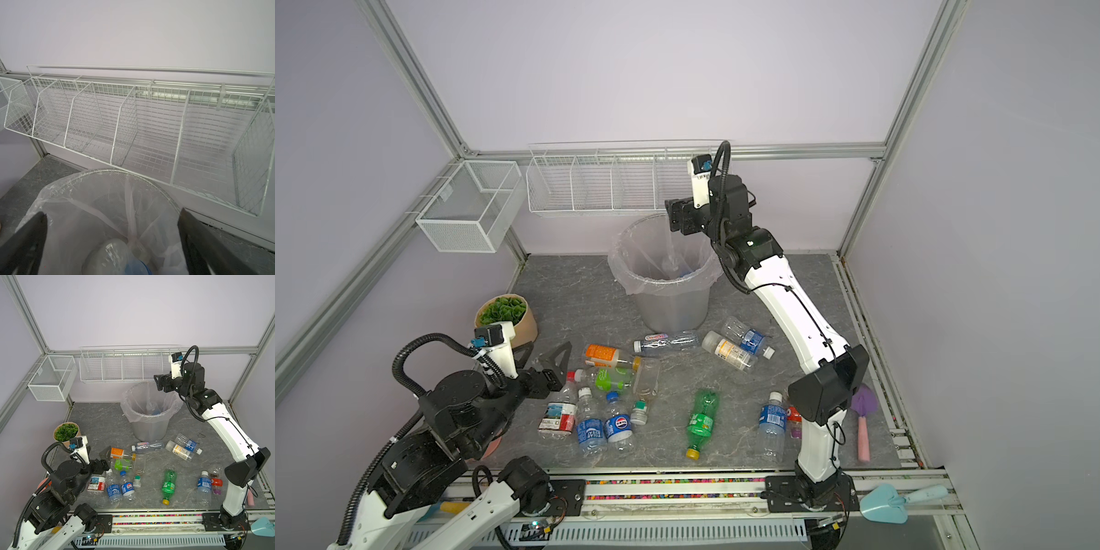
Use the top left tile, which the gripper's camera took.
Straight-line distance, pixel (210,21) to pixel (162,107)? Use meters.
0.165 m
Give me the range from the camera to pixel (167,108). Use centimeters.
36.7 cm
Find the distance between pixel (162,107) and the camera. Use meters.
0.370 m
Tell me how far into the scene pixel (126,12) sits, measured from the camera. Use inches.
10.8 in
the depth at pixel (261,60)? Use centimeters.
26.4 cm
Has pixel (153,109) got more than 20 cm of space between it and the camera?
yes
